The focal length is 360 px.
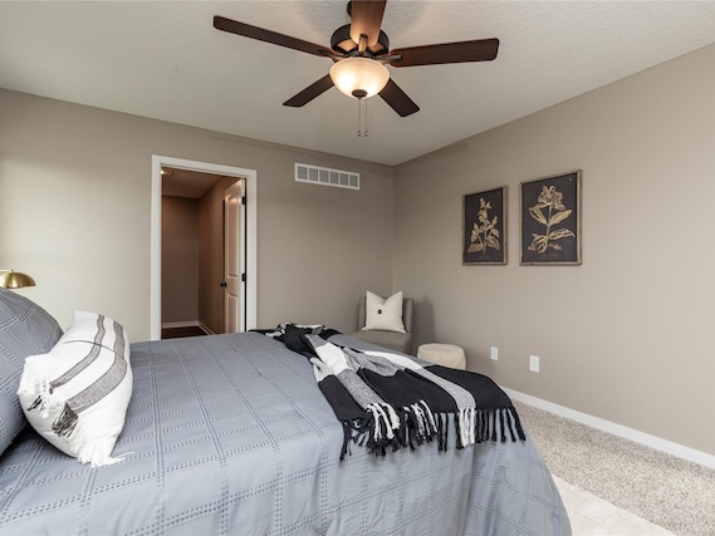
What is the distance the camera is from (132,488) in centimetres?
88

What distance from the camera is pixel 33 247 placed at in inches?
116

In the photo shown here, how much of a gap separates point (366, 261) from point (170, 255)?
440 centimetres

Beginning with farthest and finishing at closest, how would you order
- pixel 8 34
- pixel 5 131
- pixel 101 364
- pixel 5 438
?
1. pixel 5 131
2. pixel 8 34
3. pixel 101 364
4. pixel 5 438

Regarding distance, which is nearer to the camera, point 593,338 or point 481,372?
point 593,338

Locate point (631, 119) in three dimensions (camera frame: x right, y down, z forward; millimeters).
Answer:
(1900, -1027, 2438)

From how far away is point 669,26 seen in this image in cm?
193

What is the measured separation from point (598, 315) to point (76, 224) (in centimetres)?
415

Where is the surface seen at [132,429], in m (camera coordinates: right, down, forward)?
(-0.66, 0.48, 1.11)

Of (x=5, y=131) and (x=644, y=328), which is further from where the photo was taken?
(x=5, y=131)

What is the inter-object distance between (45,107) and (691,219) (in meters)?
4.68

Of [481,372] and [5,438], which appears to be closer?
[5,438]

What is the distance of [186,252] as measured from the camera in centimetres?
718

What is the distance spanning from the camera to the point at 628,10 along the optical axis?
182 cm

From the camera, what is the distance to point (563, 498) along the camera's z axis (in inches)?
70.5

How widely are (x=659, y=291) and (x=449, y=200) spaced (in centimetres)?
206

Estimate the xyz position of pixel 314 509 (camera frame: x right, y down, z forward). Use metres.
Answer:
(-0.12, 0.70, 1.07)

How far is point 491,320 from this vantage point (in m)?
3.41

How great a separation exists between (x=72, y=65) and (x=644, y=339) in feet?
13.9

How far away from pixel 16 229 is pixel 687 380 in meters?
4.78

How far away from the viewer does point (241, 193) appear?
3.87 m

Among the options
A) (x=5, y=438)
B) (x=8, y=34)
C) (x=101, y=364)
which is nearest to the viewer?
(x=5, y=438)

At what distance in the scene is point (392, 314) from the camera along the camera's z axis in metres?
3.87
